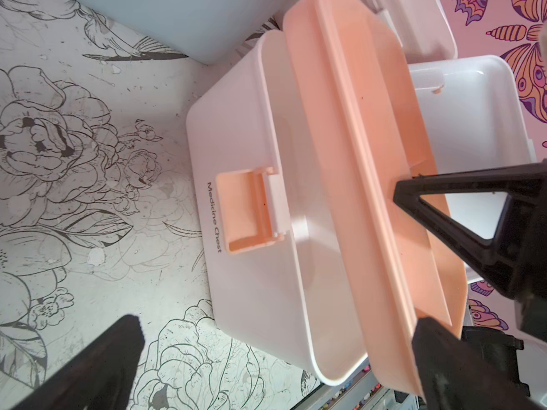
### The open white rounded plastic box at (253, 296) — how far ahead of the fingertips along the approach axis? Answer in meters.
0.077 m

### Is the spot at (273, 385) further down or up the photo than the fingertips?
down

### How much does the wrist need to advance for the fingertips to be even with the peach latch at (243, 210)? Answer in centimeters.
7.8 cm

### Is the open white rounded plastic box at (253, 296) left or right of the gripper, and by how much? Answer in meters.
left by 0.019 m

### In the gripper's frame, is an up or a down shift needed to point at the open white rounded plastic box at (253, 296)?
down

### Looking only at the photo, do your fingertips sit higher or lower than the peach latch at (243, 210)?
lower

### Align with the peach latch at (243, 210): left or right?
left

